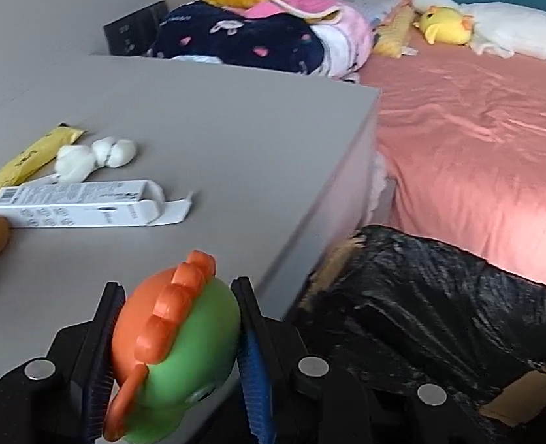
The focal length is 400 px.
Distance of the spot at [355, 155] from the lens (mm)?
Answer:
roughly 380 mm
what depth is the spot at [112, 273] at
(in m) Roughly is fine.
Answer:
roughly 0.25 m
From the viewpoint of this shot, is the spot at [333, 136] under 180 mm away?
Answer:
no
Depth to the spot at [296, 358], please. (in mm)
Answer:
roughly 86 mm
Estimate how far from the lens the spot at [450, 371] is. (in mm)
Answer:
roughly 423 mm
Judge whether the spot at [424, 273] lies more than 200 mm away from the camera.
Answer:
yes
